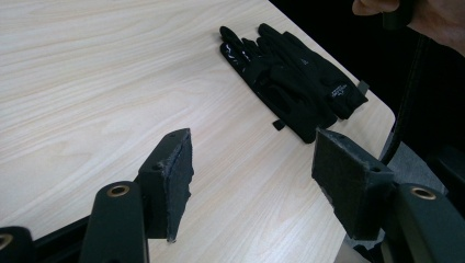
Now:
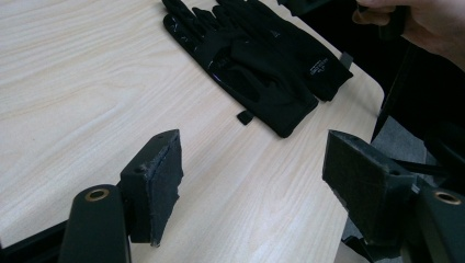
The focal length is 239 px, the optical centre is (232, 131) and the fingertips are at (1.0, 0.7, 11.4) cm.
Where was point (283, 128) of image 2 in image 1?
[307, 136]
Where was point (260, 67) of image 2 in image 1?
[292, 87]
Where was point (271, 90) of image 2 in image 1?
[299, 105]
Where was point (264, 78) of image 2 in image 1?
[295, 96]
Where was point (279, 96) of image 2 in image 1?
[305, 111]
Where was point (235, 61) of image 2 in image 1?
[272, 82]
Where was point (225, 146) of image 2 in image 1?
[262, 146]
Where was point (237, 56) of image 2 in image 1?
[274, 77]
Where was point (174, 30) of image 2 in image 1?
[228, 54]
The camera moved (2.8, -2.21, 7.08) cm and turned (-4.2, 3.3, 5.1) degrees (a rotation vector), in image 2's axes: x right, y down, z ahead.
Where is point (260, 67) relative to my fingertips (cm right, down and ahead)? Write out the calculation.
Same point in image 1: (292, 87)
Lens distortion: small
Without the rotation = (292, 87) rotated by (4.2, -3.3, -5.1) degrees = (274, 65)
Disparity in x = 274 - 260 = 14 px
Pixels from centre = 274 - 232 = 42 px
Depth = (focal length * move right - pixels from centre * move ahead) / disparity = (239 * 2.8 - 42 * 7.08) / 14 = (669.2 - 297.36) / 14 = 371.84 / 14 = 26.6 cm
Right of the camera = (x - centre x) * depth / focal length = (260 - 232) * 26.6 / 239 = 3.1 cm
Down from the camera = (y - centre y) * depth / focal length = (67 - 131) * 26.6 / 239 = -7.1 cm
Offset = (right, down, depth) - fingertips = (3.1, -7.1, 26.6) - (1.0, 0.7, 11.4) = (2.1, -7.8, 15.2) cm
Is that point where the fingertips would close? no
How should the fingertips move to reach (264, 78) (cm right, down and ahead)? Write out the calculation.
Same point in image 1: (295, 96)
Lens distortion: small
Without the rotation = (295, 96) rotated by (4.2, -3.3, -5.1) degrees = (277, 74)
Disparity in x = 277 - 264 = 13 px
Pixels from centre = 277 - 232 = 45 px
Depth = (focal length * move right - pixels from centre * move ahead) / disparity = (239 * 2.8 - 45 * 7.08) / 13 = (669.2 - 318.6) / 13 = 350.6 / 13 = 27.0 cm
Right of the camera = (x - centre x) * depth / focal length = (264 - 232) * 27.0 / 239 = 3.6 cm
Down from the camera = (y - centre y) * depth / focal length = (78 - 131) * 27.0 / 239 = -6.0 cm
Offset = (right, down, depth) - fingertips = (3.6, -6.0, 27.0) - (1.0, 0.7, 11.4) = (2.6, -6.7, 15.6) cm
Is that point where the fingertips would close? no
